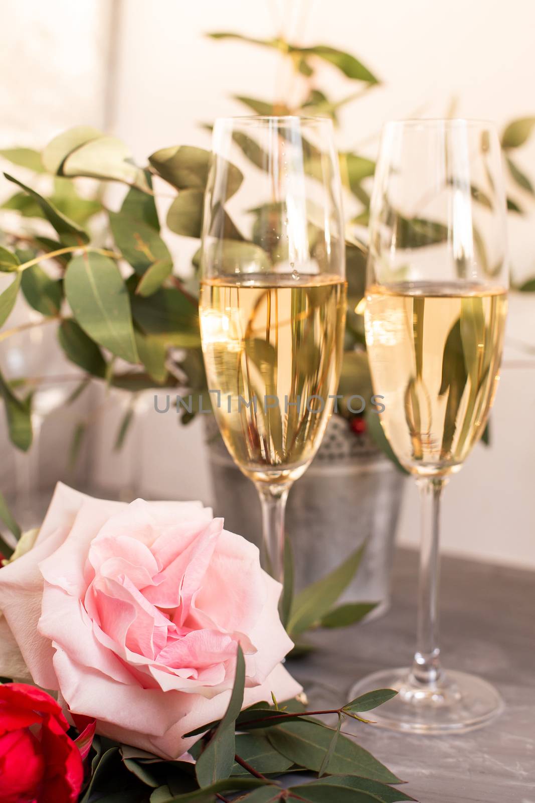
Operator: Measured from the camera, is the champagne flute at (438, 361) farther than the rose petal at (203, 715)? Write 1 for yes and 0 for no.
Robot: 1
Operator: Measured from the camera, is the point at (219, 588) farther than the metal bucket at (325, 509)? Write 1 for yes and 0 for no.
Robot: 0
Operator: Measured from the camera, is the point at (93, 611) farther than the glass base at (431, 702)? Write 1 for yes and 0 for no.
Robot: 0
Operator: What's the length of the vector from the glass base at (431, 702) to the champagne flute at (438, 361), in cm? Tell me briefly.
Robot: From the glass base at (431, 702) to the champagne flute at (438, 361) it is 13.0 centimeters.
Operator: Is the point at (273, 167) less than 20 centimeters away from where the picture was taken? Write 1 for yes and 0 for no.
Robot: 0
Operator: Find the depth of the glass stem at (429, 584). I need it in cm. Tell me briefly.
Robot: The z-distance from the camera to the glass stem at (429, 584) is 53.3 centimeters.
